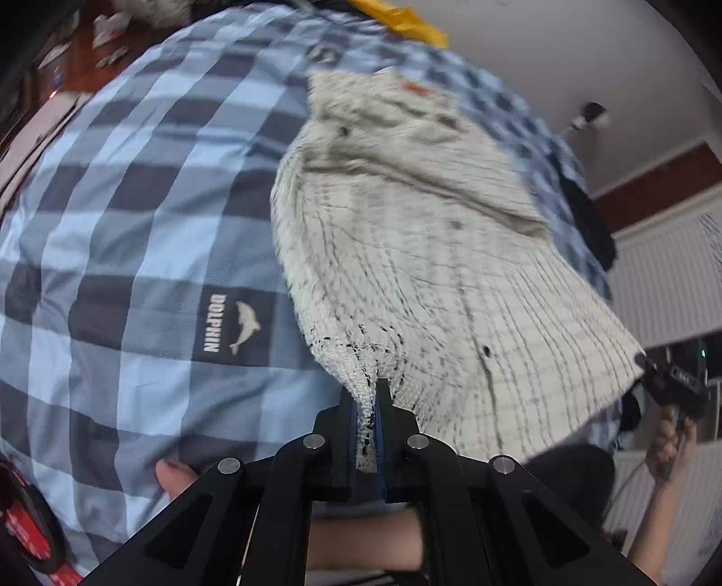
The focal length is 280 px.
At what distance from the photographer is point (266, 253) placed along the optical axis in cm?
27.7

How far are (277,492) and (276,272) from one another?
24.9 centimetres

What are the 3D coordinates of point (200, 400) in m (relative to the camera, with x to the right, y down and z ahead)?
(-0.160, 0.086, 0.226)

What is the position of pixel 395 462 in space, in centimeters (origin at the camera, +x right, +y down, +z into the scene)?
(0.9, 4.4, 7.3)

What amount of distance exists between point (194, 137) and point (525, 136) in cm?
98.6

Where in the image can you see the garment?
[406,252]

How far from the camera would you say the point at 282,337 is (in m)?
0.274

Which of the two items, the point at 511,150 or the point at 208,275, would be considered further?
the point at 511,150

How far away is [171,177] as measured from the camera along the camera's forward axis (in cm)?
24.5

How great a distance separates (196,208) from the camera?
0.838 feet

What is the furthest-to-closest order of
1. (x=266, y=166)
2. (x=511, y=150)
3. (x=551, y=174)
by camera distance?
(x=551, y=174), (x=511, y=150), (x=266, y=166)

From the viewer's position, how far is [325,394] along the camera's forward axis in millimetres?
279

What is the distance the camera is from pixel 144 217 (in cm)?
22.6

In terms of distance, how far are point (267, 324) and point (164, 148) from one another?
0.919ft

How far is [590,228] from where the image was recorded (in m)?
0.698

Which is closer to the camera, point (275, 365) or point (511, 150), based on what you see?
point (275, 365)

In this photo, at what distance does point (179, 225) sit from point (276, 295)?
14.0 centimetres

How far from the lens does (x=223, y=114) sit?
11.18 inches
